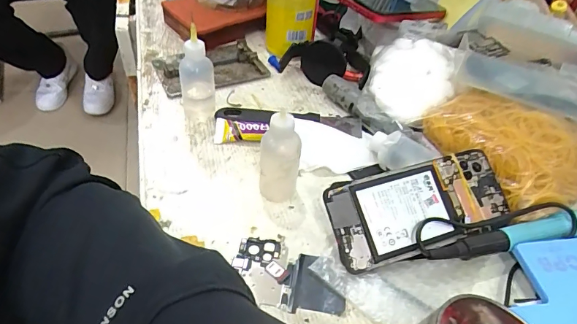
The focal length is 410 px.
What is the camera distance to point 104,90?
1.652 m

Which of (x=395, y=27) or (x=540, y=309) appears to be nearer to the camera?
(x=540, y=309)

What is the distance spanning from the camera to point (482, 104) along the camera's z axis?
0.395m

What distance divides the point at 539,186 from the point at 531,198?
14mm

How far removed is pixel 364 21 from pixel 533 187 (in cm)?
29.8

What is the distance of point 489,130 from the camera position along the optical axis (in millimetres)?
374

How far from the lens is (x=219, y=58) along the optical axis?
0.551 metres

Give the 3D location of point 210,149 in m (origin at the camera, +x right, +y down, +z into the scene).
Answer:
(-0.080, -0.012, 0.425)

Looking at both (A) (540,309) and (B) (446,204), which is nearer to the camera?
(A) (540,309)

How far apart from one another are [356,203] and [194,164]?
0.171 m

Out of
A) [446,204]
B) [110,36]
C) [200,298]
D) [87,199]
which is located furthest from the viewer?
[110,36]

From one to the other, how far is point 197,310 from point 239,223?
16.5 centimetres

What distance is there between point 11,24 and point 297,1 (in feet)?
4.328

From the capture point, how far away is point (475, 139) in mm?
375

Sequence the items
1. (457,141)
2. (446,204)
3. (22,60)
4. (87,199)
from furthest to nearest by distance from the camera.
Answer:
(22,60)
(457,141)
(446,204)
(87,199)

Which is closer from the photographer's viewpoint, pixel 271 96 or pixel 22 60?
pixel 271 96

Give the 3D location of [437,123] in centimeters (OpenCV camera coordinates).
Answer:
(14.4, -3.7, 39.8)

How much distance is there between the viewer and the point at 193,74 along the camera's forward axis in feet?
1.385

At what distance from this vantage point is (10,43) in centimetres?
141.8

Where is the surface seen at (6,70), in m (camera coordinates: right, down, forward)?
(-1.124, -0.365, 1.638)

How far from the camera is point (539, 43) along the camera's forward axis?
17.37 inches

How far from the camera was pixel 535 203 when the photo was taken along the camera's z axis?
1.145 ft

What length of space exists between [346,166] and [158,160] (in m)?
0.188
